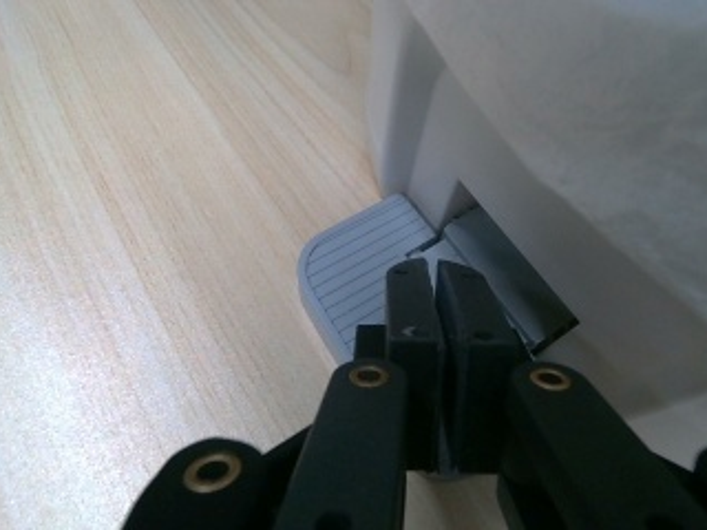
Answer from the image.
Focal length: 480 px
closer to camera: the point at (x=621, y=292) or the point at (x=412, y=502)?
the point at (x=621, y=292)
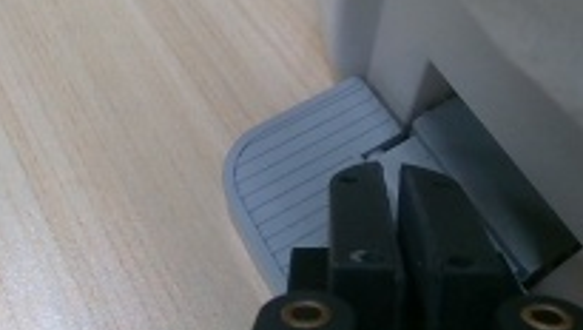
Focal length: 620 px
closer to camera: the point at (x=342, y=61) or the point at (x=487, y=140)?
the point at (x=487, y=140)
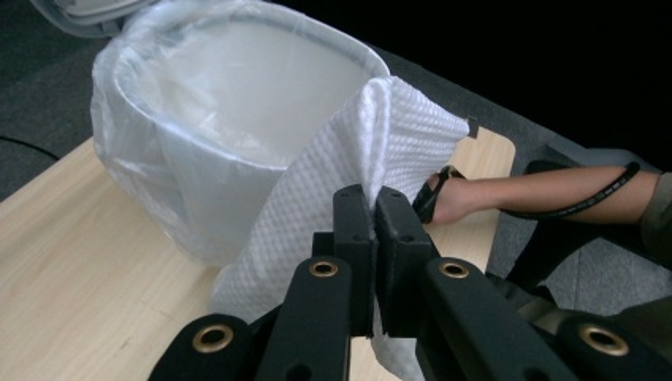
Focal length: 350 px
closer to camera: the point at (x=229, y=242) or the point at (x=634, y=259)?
the point at (x=229, y=242)
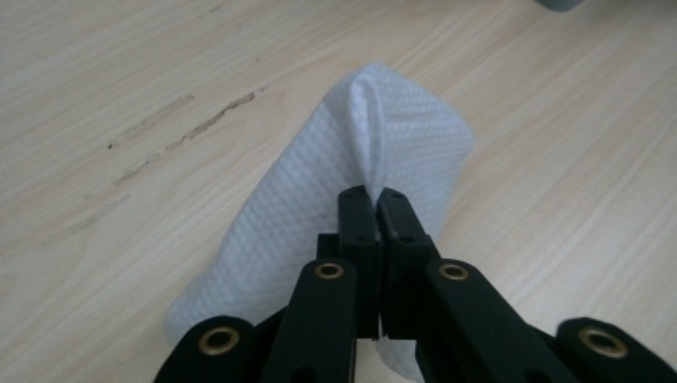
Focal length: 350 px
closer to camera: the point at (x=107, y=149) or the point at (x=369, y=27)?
the point at (x=107, y=149)
